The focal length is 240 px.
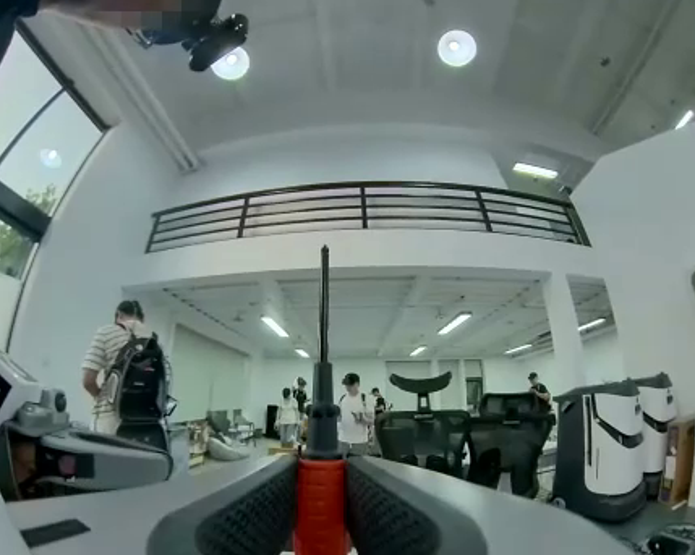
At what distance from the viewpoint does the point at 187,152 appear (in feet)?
11.172

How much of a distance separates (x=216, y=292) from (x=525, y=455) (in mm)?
3930

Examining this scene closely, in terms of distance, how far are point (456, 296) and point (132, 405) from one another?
4.003m

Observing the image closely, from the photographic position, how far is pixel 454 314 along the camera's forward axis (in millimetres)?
4277

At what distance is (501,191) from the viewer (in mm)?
3169

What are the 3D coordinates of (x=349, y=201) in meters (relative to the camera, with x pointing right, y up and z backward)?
(0.027, 0.965, -3.127)

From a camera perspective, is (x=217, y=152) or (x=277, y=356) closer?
(x=217, y=152)

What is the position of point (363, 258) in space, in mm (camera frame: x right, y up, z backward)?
(165, 199, -2526)

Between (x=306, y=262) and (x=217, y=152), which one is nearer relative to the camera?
(x=306, y=262)

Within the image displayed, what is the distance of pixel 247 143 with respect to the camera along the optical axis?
3700 millimetres

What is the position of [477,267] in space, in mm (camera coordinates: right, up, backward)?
(1378, 141, -2514)

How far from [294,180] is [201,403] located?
4.393 m

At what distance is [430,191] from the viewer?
3195 millimetres

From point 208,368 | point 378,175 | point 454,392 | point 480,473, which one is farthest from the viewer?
point 454,392

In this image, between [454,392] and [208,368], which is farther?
[454,392]

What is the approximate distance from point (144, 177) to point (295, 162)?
2.238 meters

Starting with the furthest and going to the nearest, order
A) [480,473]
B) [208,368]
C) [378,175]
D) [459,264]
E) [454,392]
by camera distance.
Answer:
[454,392] → [208,368] → [378,175] → [459,264] → [480,473]

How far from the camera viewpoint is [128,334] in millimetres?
1007

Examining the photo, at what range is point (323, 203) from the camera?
3.134m

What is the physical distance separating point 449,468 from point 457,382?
16.879 feet

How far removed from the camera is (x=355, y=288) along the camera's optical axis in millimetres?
3427

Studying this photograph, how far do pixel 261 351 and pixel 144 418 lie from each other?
520.9cm

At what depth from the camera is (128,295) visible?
2.537 m
